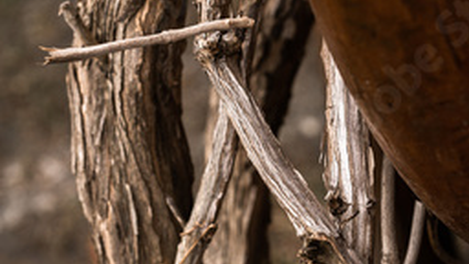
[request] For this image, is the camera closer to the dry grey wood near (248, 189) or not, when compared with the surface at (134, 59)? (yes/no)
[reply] no
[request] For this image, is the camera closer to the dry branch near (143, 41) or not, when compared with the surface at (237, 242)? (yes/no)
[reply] yes
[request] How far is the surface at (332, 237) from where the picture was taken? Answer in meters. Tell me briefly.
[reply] The surface at (332, 237) is at a depth of 0.803 meters.
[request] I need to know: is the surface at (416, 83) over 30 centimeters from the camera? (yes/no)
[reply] yes
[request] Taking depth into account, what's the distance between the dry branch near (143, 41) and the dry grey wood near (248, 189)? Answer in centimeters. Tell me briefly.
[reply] Straight-line distance, the dry branch near (143, 41) to the dry grey wood near (248, 189): 33.2 centimeters.
